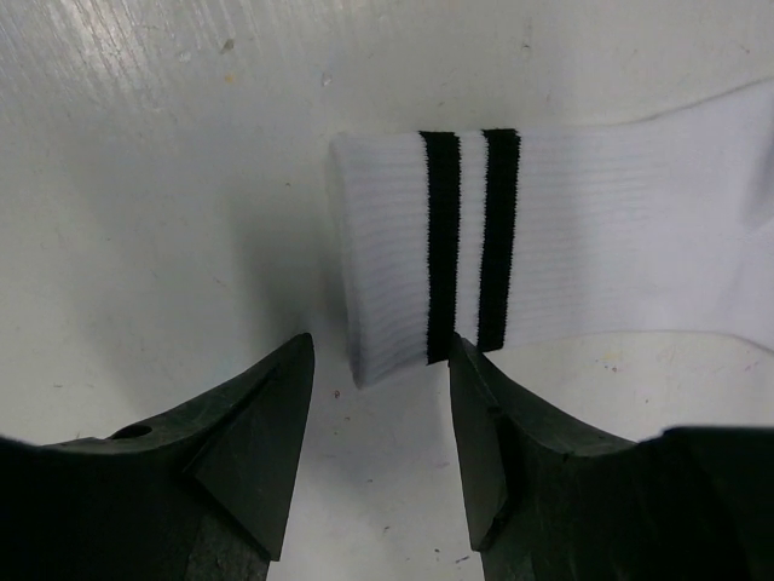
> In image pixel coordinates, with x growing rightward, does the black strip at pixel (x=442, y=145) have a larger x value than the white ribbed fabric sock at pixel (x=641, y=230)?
no
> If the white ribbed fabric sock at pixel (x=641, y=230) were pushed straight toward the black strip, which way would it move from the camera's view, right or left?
left
